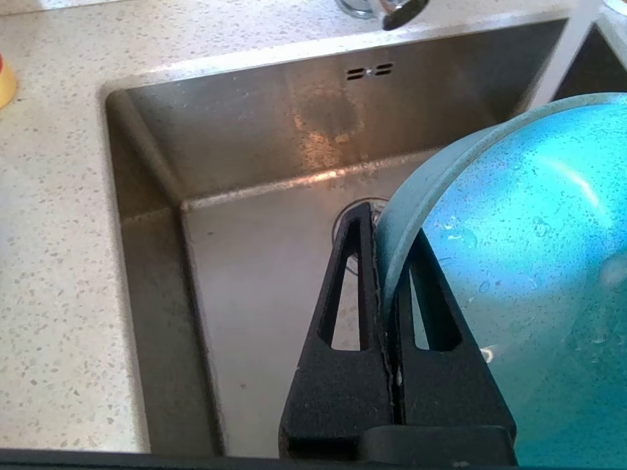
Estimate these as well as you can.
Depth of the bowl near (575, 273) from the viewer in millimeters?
~165 millimeters
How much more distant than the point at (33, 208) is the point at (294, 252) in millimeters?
~232 millimeters
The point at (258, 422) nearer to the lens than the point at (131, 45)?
No
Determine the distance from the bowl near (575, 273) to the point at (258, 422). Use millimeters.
~401 millimeters
